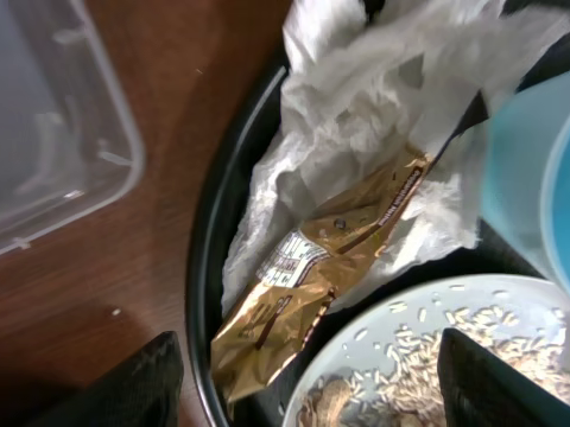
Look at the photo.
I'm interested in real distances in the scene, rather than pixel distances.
Straight-line distance, pixel (361, 343) to pixel (30, 405): 18.5 cm.
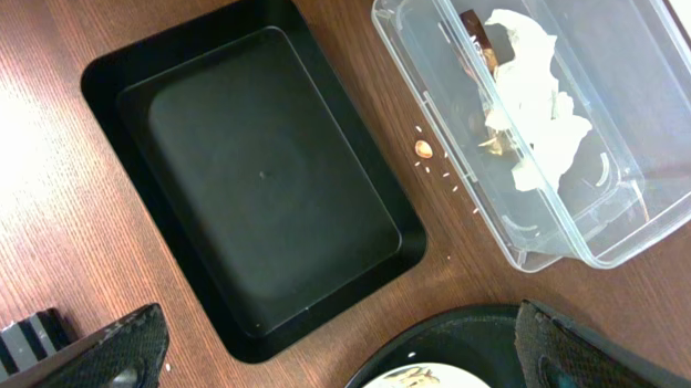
Straight-line distance, pixel (601, 357) to pixel (567, 331): 1.0 cm.
